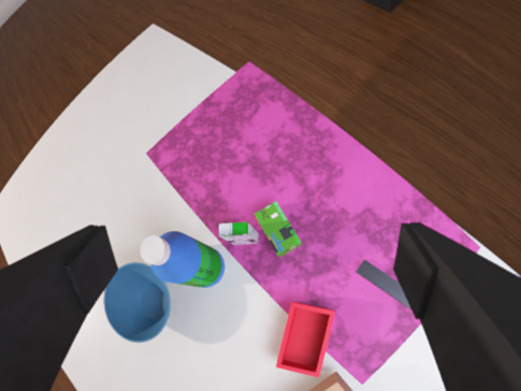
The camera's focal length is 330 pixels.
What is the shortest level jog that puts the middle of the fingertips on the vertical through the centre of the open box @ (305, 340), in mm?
roughly 65 mm
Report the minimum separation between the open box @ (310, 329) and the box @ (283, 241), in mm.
roughly 66 mm
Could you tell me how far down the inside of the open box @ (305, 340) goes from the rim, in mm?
roughly 34 mm
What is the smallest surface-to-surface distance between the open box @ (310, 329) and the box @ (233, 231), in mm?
roughly 98 mm
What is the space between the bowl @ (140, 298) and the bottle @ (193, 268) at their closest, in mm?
roughly 12 mm
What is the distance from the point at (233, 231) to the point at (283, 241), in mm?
roughly 70 mm
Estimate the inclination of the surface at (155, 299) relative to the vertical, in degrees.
roughly 90°
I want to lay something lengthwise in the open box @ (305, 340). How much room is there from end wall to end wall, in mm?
roughly 76 mm
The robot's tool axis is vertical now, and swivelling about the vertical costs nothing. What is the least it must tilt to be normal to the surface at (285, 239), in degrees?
roughly 0°
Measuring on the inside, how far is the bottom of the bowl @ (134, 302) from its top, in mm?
roughly 54 mm
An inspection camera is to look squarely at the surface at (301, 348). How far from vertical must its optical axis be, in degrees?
roughly 0°
